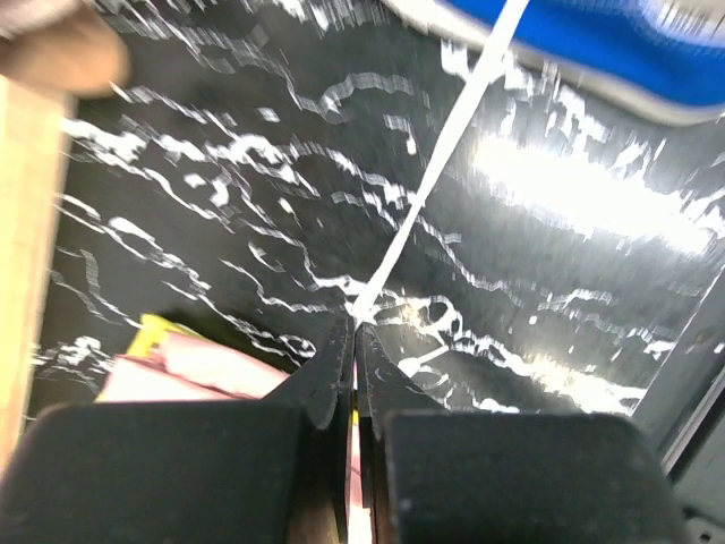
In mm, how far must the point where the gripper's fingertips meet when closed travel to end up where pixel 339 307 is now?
150

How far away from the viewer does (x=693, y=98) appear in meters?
0.21

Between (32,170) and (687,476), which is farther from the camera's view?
(32,170)

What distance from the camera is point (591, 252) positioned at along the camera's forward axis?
265 millimetres

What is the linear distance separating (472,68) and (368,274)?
14.1 centimetres

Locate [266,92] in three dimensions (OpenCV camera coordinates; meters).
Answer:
(-0.063, -0.120, 0.286)

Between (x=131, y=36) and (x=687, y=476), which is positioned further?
(x=131, y=36)

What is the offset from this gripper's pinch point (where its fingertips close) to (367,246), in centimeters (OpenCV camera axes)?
(0.4, -3.9, 14.0)

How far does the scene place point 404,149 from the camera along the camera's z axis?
27.6 cm

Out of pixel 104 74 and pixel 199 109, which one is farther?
pixel 199 109

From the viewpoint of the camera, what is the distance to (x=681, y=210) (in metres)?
0.25

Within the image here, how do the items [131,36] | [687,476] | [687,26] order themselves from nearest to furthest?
[687,26] → [687,476] → [131,36]

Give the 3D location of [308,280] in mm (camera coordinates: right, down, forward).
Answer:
(-38, 3, 300)

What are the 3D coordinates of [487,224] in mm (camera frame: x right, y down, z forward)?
(77, -32, 274)

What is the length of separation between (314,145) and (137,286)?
0.17 metres

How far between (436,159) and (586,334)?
0.14 metres

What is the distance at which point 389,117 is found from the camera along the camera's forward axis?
0.901ft

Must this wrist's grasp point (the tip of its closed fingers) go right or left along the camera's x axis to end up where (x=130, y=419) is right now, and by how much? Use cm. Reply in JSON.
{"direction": "left", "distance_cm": 1.6}

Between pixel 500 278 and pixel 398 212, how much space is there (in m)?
0.08

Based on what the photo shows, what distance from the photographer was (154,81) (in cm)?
29.9

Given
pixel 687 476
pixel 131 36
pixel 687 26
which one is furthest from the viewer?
pixel 131 36

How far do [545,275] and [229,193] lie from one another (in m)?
0.21

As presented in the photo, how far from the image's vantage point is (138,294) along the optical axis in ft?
1.07

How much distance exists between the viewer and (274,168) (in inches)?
11.52

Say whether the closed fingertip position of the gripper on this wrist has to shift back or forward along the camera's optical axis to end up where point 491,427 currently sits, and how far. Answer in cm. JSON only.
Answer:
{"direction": "back", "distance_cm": 11.6}

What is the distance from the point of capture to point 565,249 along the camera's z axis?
268mm

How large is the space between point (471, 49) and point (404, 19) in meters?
0.04
